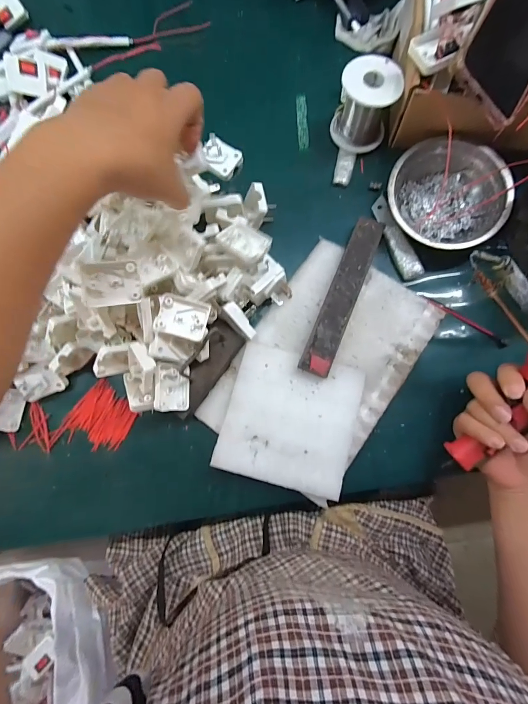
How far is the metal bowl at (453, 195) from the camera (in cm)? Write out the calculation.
Opposite edges: (386, 193), (515, 193)
Real size: about 14.6 cm
Size in pixels = 515 - 386 = 129 px
Focal length: about 350 px
Depth = focal length * real size / size in pixels = 350 * 14.6 / 129 = 39.6 cm
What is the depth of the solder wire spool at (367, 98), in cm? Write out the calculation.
Opposite edges: (381, 55), (349, 151)
Real size: about 11.6 cm
Size in pixels = sqrt((381 - 349)^2 + (151 - 55)^2) = 101 px
Depth = focal length * real size / size in pixels = 350 * 11.6 / 101 = 40.2 cm
